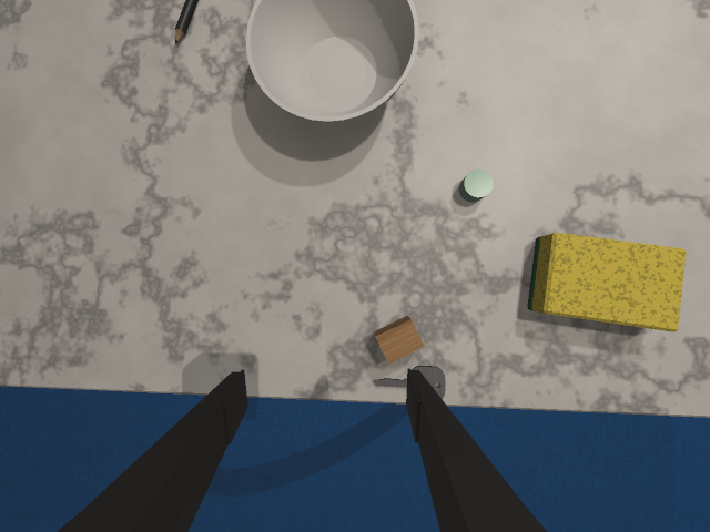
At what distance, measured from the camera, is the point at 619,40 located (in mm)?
239

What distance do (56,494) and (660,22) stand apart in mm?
1965

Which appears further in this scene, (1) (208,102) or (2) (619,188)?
(1) (208,102)

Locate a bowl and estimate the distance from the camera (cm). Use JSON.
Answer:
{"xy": [332, 54], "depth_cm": 24.9}

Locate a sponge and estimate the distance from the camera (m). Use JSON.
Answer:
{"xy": [607, 280], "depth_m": 0.208}

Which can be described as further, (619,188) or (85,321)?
(85,321)

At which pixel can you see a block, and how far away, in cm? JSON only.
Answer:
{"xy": [398, 339], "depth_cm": 21.8}

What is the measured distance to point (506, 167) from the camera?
0.24 m

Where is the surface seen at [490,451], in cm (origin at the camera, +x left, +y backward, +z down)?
(-47.5, -107.4, 65.0)

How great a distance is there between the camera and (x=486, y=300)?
237mm

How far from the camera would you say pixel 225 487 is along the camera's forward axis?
1.13 metres

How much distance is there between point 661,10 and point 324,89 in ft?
0.88

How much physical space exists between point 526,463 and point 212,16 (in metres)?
1.40

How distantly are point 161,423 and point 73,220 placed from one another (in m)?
1.20

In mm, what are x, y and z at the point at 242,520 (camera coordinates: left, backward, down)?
(410, -1118, 927)

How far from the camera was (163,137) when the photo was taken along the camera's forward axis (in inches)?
10.20

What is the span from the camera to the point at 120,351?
0.25 meters

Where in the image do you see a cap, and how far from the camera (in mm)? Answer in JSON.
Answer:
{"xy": [476, 185], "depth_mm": 227}

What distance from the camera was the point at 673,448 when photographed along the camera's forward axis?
1.04m

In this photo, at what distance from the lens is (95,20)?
267 millimetres

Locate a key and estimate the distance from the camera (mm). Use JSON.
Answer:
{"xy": [427, 370], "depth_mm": 234}
